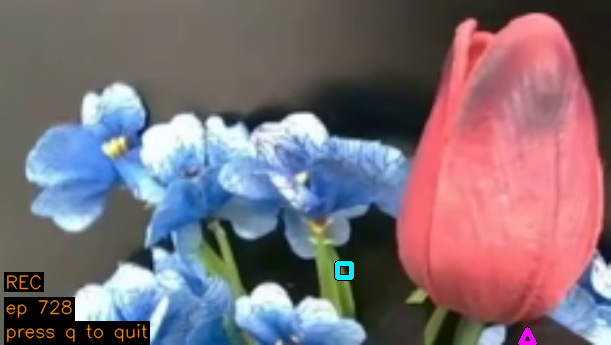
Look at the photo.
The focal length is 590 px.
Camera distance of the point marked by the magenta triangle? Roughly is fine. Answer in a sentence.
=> It's 8cm away.
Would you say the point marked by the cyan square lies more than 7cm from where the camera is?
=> Yes
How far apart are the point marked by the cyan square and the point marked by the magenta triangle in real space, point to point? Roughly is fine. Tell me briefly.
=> 6cm or so.
